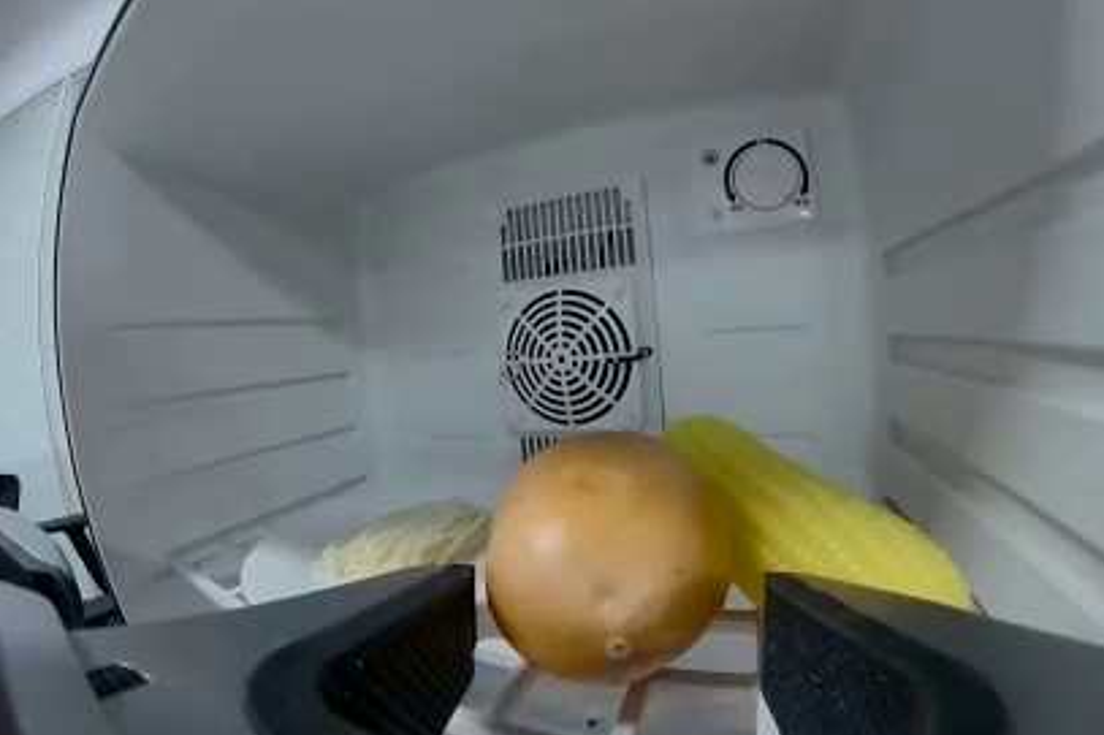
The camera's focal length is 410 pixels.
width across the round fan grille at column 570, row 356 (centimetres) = 8.1
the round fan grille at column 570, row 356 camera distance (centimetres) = 23.4
